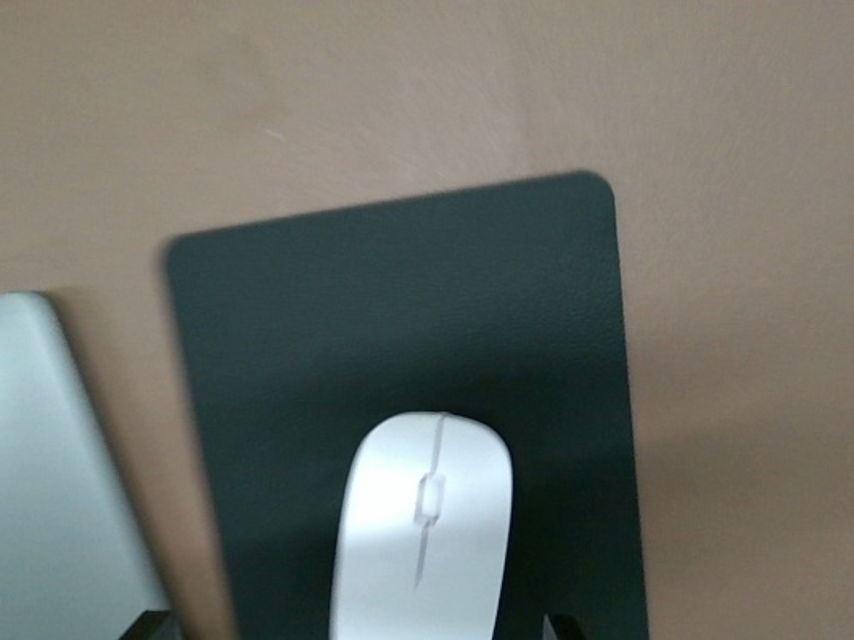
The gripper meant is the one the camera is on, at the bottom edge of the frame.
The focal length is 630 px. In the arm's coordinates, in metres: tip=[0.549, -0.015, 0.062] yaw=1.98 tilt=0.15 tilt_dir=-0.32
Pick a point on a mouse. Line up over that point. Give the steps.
Mouse: at (430, 486)
Going straight down, the gripper lands at: (389, 528)
Gap right in the image ~ 0.015 m
Gap up in the image ~ 0.016 m
Image right, in the arm's axes = (cos(yaw), sin(yaw)) = (cos(1.98), sin(1.98)) = (-0.398, 0.917)
Image up, in the arm's axes = (-sin(yaw), cos(yaw)) = (-0.917, -0.398)
Move = gap right * image right + gap up * image up = 0.015 * (-0.398, 0.917) + 0.016 * (-0.917, -0.398) = (-0.021, 0.007) m
Target = tip + move = (0.549, -0.015) + (-0.021, 0.007) = (0.528, -0.008) m
Distance to move = sqrt((-0.021)**2 + 0.007**2) = 0.022 m
Lined up before the move (within 0.02 m)? 0.022 >= 0.02, so no
